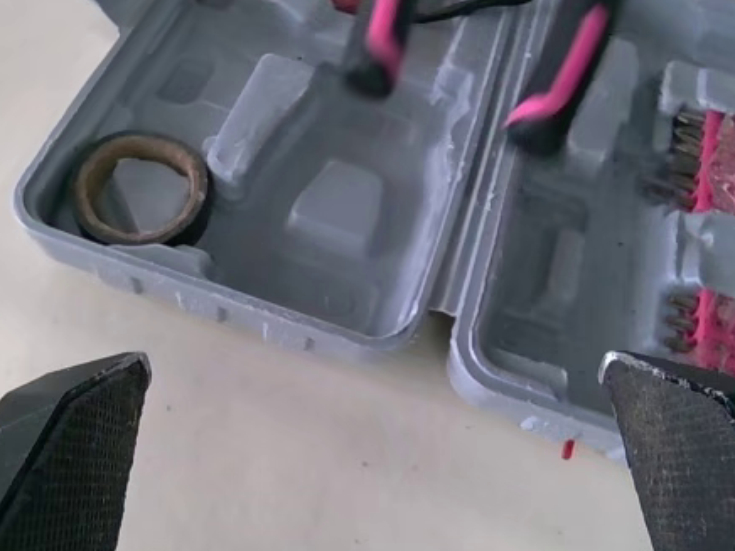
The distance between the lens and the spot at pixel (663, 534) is 84 millimeters.
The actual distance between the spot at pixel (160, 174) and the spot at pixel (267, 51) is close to 70 millimeters.
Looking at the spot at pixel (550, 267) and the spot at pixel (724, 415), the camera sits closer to the spot at pixel (724, 415).
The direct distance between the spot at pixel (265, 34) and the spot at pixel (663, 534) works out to 217 millimeters.
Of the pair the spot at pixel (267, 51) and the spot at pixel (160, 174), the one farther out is the spot at pixel (267, 51).
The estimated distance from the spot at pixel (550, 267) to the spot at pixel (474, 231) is 29 millimeters.
